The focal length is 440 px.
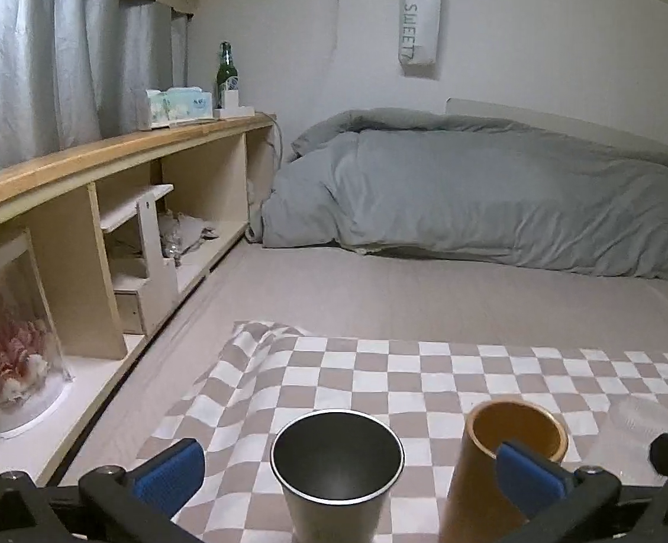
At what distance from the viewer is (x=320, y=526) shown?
0.243 m

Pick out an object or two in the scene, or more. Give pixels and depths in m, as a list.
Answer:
- grey duvet [517, 203]: 1.099 m
- checkered cloth [446, 376]: 0.512 m
- brown cup [476, 497]: 0.249 m
- steel cup [338, 485]: 0.292 m

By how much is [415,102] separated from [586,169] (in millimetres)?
590

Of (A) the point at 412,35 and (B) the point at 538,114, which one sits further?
(B) the point at 538,114

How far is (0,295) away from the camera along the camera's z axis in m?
0.453

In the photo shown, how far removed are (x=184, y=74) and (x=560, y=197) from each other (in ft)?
4.141

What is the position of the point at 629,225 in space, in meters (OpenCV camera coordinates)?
(0.869, -0.168, 1.098)

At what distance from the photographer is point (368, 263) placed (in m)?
1.059

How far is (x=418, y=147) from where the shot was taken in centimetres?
121.1

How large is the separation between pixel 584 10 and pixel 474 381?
1.458 meters

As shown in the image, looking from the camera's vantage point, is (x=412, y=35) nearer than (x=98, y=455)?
No

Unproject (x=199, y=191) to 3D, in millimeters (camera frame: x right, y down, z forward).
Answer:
(-374, -230, 1185)

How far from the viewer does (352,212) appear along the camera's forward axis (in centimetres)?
109.5

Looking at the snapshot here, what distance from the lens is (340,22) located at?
1.299 meters

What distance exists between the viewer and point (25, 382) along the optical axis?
0.439 m

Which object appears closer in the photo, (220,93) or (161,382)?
(161,382)

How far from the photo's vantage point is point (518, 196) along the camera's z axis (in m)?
1.108

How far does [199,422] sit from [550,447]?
0.366m
